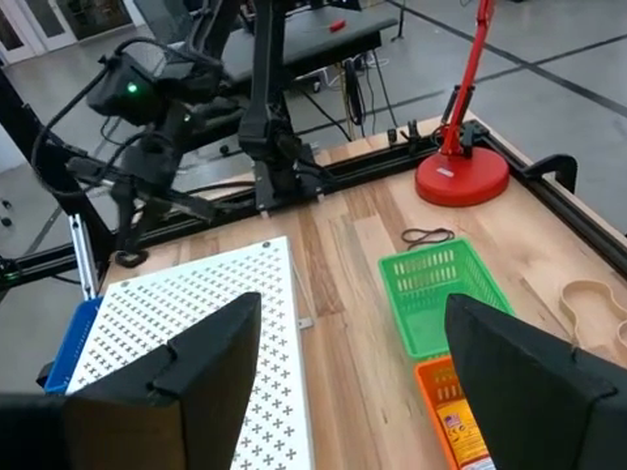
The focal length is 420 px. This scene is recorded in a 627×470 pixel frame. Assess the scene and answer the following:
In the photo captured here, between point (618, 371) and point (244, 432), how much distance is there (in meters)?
0.286

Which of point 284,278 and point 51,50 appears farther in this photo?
point 51,50

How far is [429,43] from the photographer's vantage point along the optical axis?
13.276 ft

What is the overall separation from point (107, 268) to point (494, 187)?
0.683 metres

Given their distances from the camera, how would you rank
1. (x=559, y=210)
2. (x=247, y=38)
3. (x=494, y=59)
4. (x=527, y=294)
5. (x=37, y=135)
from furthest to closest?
(x=494, y=59) > (x=247, y=38) > (x=37, y=135) > (x=559, y=210) > (x=527, y=294)

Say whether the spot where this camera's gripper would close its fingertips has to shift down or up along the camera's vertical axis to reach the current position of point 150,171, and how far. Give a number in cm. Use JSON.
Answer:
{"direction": "up", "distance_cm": 9.5}

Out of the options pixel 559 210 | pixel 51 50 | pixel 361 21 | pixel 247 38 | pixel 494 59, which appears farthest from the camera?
pixel 51 50

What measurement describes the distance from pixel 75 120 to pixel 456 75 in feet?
11.566

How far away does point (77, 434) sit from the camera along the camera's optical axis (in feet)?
0.124

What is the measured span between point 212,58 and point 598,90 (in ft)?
9.308

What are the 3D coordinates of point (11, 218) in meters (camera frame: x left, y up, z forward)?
(2.295, 0.124, 3.195)

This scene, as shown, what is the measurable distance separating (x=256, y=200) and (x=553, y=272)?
0.494 meters

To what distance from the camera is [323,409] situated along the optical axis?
0.455 metres

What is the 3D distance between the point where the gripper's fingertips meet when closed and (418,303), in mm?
448

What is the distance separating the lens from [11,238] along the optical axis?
2964 mm

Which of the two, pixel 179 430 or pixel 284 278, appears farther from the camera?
pixel 284 278

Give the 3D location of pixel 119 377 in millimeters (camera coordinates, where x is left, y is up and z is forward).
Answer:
(29, -21, 62)

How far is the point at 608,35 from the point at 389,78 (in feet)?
5.330

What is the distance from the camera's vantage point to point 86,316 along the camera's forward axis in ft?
2.001

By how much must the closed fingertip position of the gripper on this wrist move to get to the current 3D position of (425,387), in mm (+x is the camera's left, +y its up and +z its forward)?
(-96, -126, 293)

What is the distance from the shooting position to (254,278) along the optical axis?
43.6 centimetres

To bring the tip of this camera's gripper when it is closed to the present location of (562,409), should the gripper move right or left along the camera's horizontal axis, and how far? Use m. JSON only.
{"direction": "right", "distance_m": 0.027}

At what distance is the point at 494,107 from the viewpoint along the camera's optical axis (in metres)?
2.757

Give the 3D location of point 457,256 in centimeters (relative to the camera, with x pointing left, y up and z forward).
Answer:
(-18.0, -2.7, 52.9)

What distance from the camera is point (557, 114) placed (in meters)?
2.501

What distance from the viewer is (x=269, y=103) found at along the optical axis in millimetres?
692

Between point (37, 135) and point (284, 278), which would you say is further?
point (37, 135)
